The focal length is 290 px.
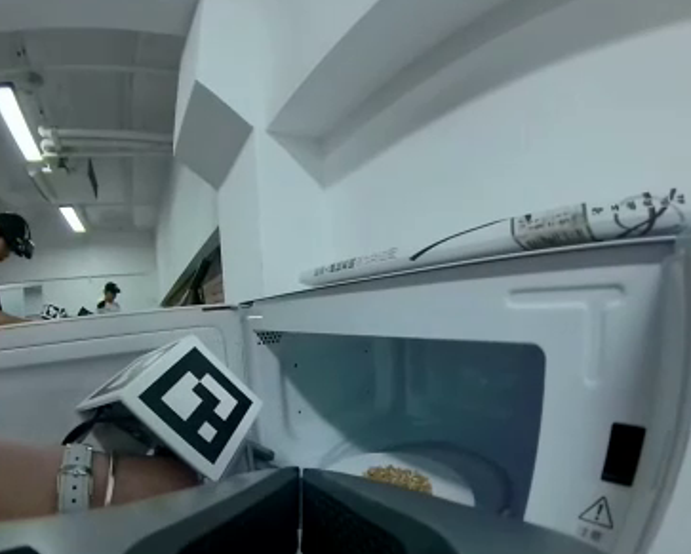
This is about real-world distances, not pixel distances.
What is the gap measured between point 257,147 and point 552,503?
80.3cm

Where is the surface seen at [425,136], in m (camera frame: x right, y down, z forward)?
(0.153, -0.269, 0.535)

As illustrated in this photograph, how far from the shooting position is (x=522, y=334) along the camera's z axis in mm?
100

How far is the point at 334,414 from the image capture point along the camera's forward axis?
385mm

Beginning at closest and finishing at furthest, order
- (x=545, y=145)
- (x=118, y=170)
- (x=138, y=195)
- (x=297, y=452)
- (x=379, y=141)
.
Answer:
1. (x=297, y=452)
2. (x=545, y=145)
3. (x=379, y=141)
4. (x=118, y=170)
5. (x=138, y=195)

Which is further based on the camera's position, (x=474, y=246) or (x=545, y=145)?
(x=545, y=145)

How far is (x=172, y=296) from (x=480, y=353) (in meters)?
3.867

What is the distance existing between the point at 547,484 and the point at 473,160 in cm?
48.4

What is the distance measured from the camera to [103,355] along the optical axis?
0.212m

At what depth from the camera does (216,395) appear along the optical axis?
14.2 centimetres

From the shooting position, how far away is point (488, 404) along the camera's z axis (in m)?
0.352

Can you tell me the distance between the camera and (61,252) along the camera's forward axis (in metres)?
3.677

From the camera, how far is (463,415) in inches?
14.83

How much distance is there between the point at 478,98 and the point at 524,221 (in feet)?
1.522

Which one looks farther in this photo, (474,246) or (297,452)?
(297,452)

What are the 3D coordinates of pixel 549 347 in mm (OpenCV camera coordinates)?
(74, 22, 92)

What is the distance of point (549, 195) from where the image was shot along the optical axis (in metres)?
0.370

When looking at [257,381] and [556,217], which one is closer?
[556,217]

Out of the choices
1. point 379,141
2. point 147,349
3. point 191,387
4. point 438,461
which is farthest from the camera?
point 379,141

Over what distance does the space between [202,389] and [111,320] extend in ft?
0.559

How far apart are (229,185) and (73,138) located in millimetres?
2633

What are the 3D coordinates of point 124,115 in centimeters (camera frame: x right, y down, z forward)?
(-220.0, -180.0, 238.5)

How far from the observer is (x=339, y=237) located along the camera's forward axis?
743 millimetres
